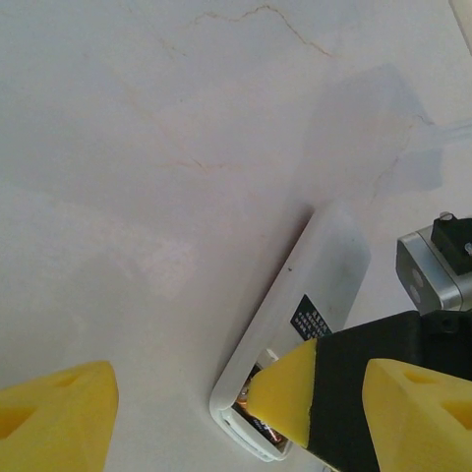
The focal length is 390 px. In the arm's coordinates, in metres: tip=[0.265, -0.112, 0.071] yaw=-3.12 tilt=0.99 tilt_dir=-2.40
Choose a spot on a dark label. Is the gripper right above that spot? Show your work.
Dark label: pixel (308, 322)
Where the gripper would land: (112, 353)
Offset right in the image ≈ 0.094 m
Offset up in the image ≈ 0.005 m
Image right, in the arm's axes = (cos(yaw), sin(yaw)) = (cos(-3.12), sin(-3.12)) = (-1.000, -0.022)
Image up, in the arm's axes = (-sin(yaw), cos(yaw)) = (0.022, -1.000)
Move = offset right × image right + offset up × image up = 0.094 × (-1.000, -0.022) + 0.005 × (0.022, -1.000) = (-0.094, -0.007) m
Goal = tip + move = (0.265, -0.112) + (-0.094, -0.007) = (0.171, -0.119) m
Distance to move = √((-0.094)² + (-0.007)²) = 0.094 m
Lined up (within 0.02 m)? 0.094 ≥ 0.02, so no
